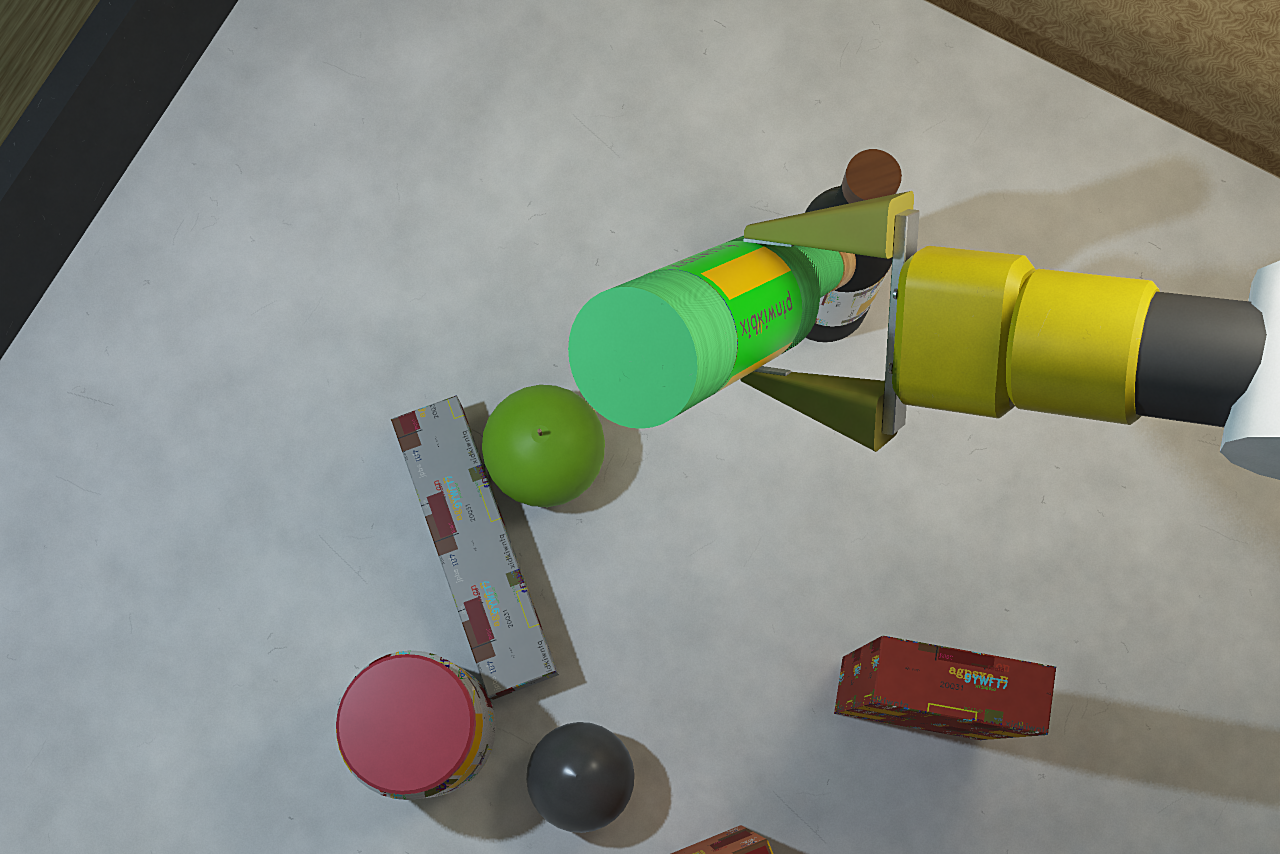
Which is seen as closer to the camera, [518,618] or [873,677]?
[873,677]

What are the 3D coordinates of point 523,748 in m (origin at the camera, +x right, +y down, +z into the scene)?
(-0.074, 0.206, 1.010)

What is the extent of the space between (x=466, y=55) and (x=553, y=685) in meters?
0.443

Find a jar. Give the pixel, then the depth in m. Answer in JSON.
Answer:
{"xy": [415, 726], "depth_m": 0.903}

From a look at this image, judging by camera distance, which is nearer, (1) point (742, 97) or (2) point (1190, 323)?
(2) point (1190, 323)

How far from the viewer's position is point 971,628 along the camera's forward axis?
102.6cm

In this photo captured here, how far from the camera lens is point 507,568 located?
99.6 centimetres

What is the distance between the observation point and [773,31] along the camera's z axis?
3.657 ft

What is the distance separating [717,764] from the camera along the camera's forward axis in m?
1.008

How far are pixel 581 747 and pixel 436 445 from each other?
0.702 ft

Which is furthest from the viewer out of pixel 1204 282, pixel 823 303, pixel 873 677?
pixel 1204 282

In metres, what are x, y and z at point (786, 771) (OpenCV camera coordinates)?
(0.093, 0.220, 1.007)

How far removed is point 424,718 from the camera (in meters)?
0.904

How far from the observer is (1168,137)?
1.098 metres

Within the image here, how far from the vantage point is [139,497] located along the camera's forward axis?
1044 millimetres

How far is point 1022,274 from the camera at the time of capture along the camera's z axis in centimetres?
67.5

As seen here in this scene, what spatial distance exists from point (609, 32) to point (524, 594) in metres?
0.406

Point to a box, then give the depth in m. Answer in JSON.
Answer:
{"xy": [945, 690], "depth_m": 0.848}

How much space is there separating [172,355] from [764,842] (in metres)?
0.531
